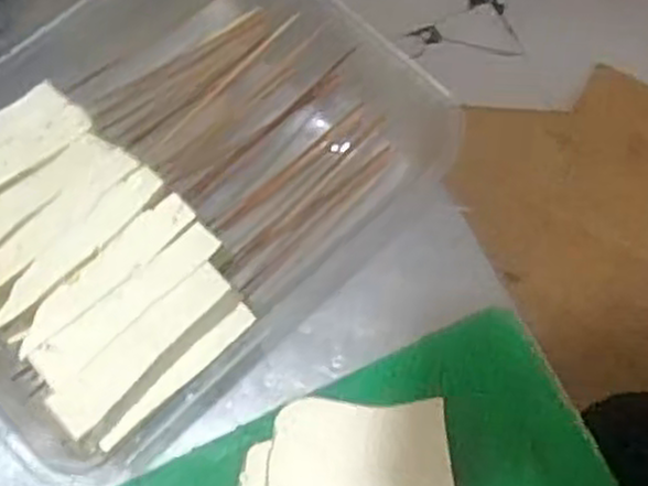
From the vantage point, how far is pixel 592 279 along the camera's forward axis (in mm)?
1472

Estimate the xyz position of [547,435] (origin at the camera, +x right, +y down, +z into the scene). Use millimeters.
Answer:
(142, 123, 537)

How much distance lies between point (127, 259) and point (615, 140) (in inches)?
50.46

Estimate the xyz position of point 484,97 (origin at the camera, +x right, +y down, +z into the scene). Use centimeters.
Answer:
(32.0, -29.0, 171.3)

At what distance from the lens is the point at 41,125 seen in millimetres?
533

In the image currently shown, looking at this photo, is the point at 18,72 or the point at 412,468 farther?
the point at 18,72

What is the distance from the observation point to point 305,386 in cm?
55.2

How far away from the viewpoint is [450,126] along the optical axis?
1.54 meters

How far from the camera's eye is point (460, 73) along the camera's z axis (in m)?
1.70

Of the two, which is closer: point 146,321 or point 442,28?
point 146,321

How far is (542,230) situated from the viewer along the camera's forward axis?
58.17 inches

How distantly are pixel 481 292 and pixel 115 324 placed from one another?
0.26 meters

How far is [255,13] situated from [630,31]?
133.8 cm

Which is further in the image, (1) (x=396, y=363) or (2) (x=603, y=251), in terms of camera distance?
(2) (x=603, y=251)

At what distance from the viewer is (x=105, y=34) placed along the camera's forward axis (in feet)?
1.98

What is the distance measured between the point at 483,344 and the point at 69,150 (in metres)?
0.29

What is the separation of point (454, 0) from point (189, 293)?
1451 millimetres

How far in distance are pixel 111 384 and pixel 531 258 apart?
43.53 inches

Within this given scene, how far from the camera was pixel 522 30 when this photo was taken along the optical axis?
1722 mm

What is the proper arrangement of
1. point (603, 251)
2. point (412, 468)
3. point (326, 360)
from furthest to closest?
point (603, 251)
point (326, 360)
point (412, 468)

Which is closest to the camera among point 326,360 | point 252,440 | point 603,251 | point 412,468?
point 412,468

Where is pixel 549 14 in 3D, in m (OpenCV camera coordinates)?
(0.454, -0.459, 1.740)

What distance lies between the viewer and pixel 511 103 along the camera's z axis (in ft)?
5.68
